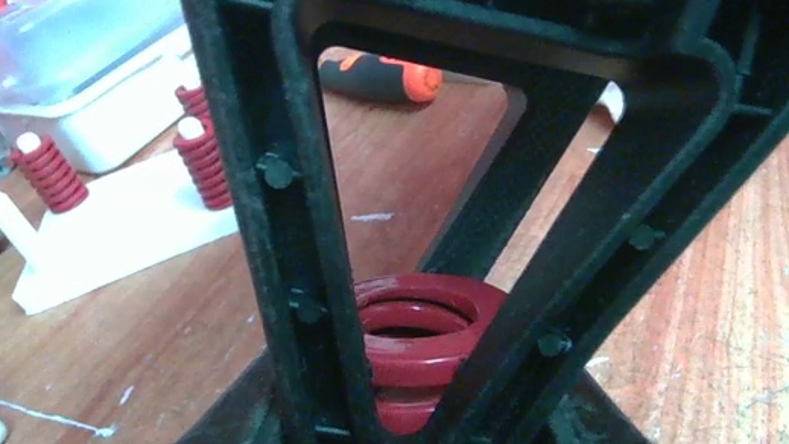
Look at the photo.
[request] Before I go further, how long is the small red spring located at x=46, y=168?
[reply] 4.8cm
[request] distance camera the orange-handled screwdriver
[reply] 46.3cm
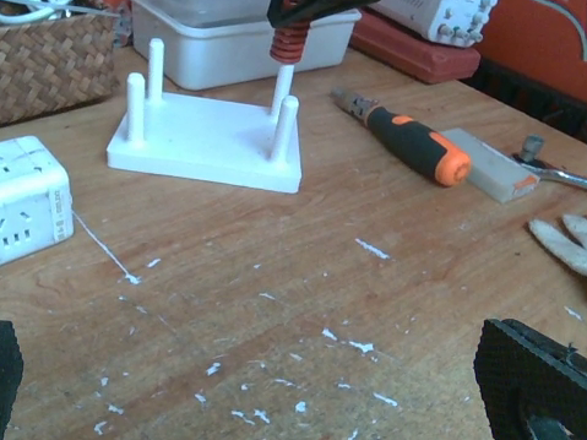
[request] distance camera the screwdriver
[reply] 44.1cm
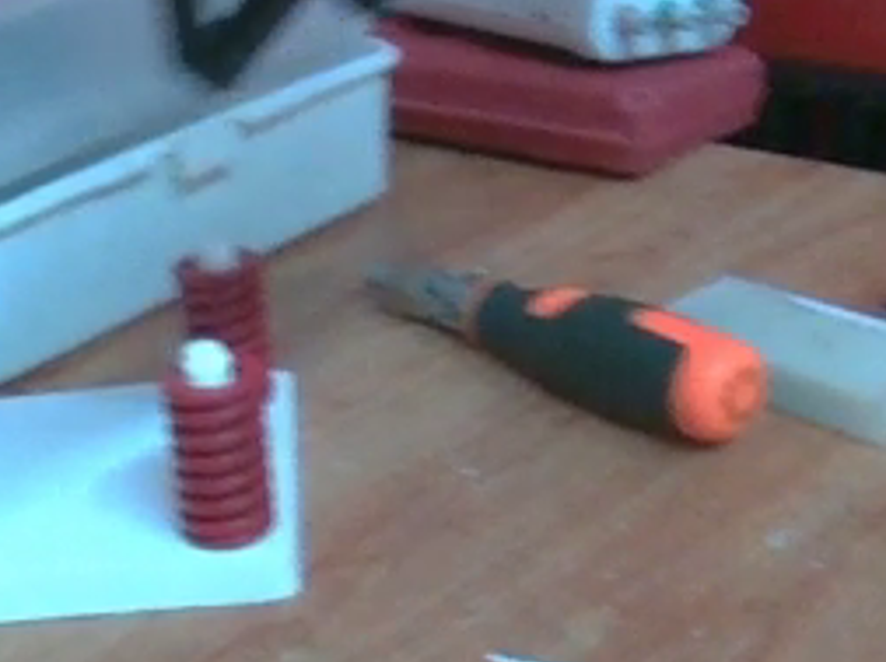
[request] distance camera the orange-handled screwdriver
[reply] 44.3cm
